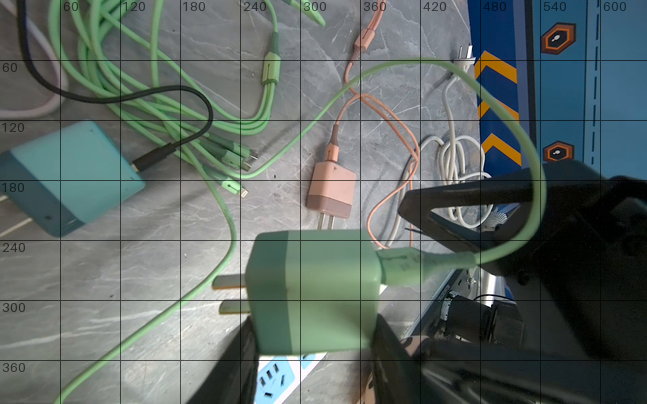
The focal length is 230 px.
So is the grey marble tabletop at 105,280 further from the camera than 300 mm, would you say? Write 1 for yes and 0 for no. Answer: 0
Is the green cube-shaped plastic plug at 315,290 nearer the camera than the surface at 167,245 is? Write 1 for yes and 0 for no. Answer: 1
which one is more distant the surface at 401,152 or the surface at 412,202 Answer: the surface at 401,152
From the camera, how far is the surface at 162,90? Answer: approximately 138 mm
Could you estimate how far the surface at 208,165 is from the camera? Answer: approximately 169 mm
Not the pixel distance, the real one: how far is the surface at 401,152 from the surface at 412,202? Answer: approximately 222 mm
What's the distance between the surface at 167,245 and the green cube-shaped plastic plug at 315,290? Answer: approximately 134 mm
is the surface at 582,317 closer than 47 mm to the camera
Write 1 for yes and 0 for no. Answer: 0
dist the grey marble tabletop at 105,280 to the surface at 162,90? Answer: approximately 115 mm
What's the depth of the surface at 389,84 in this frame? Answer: approximately 295 mm
